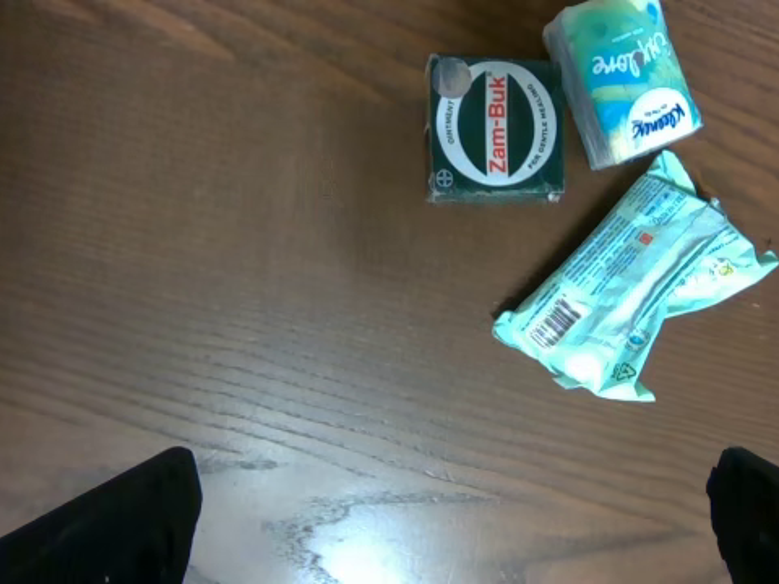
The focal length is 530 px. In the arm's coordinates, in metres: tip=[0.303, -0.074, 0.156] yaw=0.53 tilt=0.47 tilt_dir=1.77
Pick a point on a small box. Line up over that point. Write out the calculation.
Small box: pixel (497, 96)
Spot straight below the gripper: (394, 358)
Gap right in the picture ≈ 0.043 m
Gap up in the picture ≈ 0.122 m
Picture right, in the arm's axes = (cos(yaw), sin(yaw)) = (cos(0.53), sin(0.53)) = (0.863, 0.506)
Picture up, in the arm's axes = (-sin(yaw), cos(yaw)) = (-0.506, 0.863)
Move = gap right * picture right + gap up * picture up = 0.043 * (0.863, 0.506) + 0.122 * (-0.506, 0.863) = (-0.025, 0.127) m
New position = tip + move = (0.303, -0.074) + (-0.025, 0.127) = (0.278, 0.053) m
Length of the move = sqrt((-0.025)^2 + 0.127^2) = 0.129 m
Already lined up (within 0.02 m)? 0.129 >= 0.02, so no
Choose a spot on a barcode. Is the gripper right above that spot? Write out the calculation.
Barcode: pixel (562, 318)
Spot straight below the gripper: (394, 358)
Gap right in the picture ≈ 0.075 m
Gap up in the picture ≈ 0.022 m
Picture right, in the arm's axes = (cos(yaw), sin(yaw)) = (cos(0.53), sin(0.53)) = (0.863, 0.506)
Picture up, in the arm's axes = (-sin(yaw), cos(yaw)) = (-0.506, 0.863)
Move = gap right * picture right + gap up * picture up = 0.075 * (0.863, 0.506) + 0.022 * (-0.506, 0.863) = (0.054, 0.057) m
New position = tip + move = (0.303, -0.074) + (0.054, 0.057) = (0.357, -0.017) m
Length of the move = sqrt(0.054^2 + 0.057^2) = 0.079 m
Lined up (within 0.02 m)? 0.079 >= 0.02, so no
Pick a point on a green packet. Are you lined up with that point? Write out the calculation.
Green packet: pixel (666, 260)
Spot straight below the gripper: (394, 358)
Gap right in the picture ≈ 0.120 m
Gap up in the picture ≈ 0.049 m
Picture right, in the arm's axes = (cos(yaw), sin(yaw)) = (cos(0.53), sin(0.53)) = (0.863, 0.506)
Picture up, in the arm's axes = (-sin(yaw), cos(yaw)) = (-0.506, 0.863)
Move = gap right * picture right + gap up * picture up = 0.120 * (0.863, 0.506) + 0.049 * (-0.506, 0.863) = (0.079, 0.103) m
New position = tip + move = (0.303, -0.074) + (0.079, 0.103) = (0.382, 0.029) m
Length of the move = sqrt(0.079^2 + 0.103^2) = 0.130 m
Lined up (within 0.02 m)? 0.130 >= 0.02, so no
